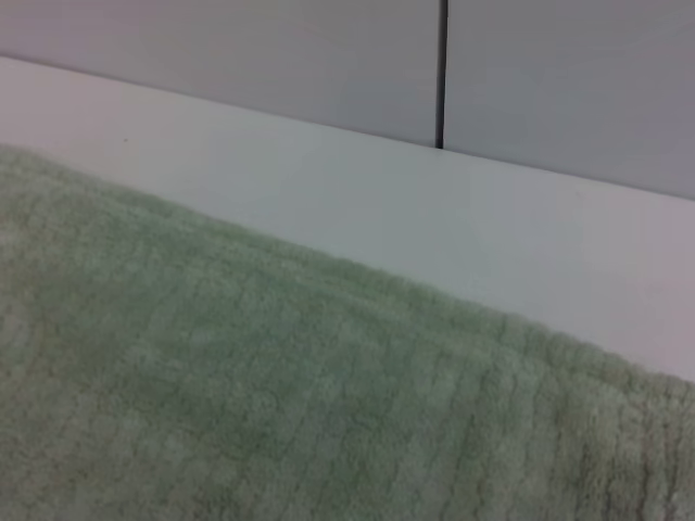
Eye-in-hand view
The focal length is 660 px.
distance from camera to the table located at (x=326, y=185): 27.0 cm
camera-to-point at (x=504, y=70) distance: 24.5 cm
the point at (x=664, y=23) z distance from camera: 21.2 cm
the point at (x=310, y=397) z distance from camera: 20.6 cm
the point at (x=14, y=441) distance from lens: 20.3 cm
the point at (x=528, y=380) camera range: 20.4 cm
sensor-to-point at (x=101, y=357) distance: 22.0 cm
point-to-point distance the point at (x=101, y=357)–the table located at (x=326, y=185): 10.9 cm
